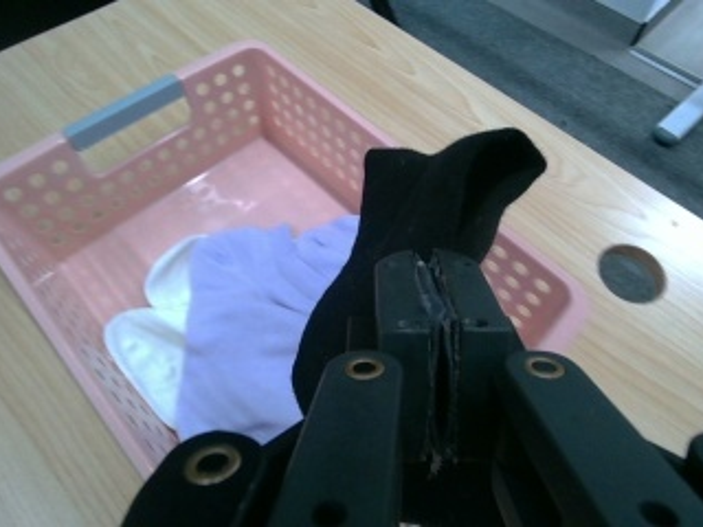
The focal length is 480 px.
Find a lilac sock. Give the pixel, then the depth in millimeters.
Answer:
(249, 319), 310 millimeters

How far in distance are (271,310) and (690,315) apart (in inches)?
11.37

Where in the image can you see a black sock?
(433, 209)

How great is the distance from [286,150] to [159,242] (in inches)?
4.82

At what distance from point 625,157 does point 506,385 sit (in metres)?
1.310

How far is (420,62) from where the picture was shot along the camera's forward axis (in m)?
0.452

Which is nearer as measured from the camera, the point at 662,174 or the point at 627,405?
the point at 627,405

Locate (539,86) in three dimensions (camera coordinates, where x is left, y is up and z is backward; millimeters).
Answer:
(-521, 491, -1288)

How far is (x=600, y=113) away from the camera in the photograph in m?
1.235

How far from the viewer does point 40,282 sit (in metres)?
0.276

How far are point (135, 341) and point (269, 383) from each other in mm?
87

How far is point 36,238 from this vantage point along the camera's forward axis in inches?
12.70

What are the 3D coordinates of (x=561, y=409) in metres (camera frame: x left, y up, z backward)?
(-0.027, -0.019, -0.060)

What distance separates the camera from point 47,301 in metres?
0.256

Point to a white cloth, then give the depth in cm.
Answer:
(141, 334), 30.2 cm

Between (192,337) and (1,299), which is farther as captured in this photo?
(1,299)

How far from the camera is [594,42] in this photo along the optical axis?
1370mm

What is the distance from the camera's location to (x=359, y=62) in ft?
1.487

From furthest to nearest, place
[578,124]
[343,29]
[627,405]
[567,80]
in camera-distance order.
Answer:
[567,80] > [578,124] > [343,29] > [627,405]

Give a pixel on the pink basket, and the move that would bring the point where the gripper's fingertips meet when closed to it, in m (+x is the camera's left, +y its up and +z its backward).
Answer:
(58, 178), offset (0.199, 0.060, -0.198)

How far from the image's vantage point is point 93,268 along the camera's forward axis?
1.137 feet
